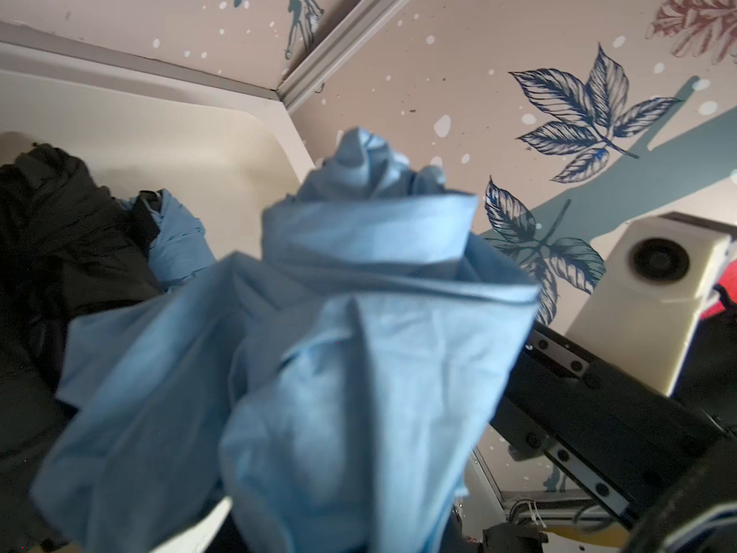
Tell me how far into the scene the spot at pixel (194, 225) sits, measured from the camera. Answer in metres.
=> 0.255m
Now find how far the spot at pixel (194, 225) is from the spot at pixel (643, 150). Answer in metres.
=> 0.632m
distance from camera to the spot at pixel (522, 263) in metres?
=> 0.618m
what depth is the spot at pixel (643, 150) at
Answer in metres.
=> 0.509m
Farther one, the spot at pixel (598, 143) or the spot at pixel (682, 313)?
=> the spot at pixel (598, 143)
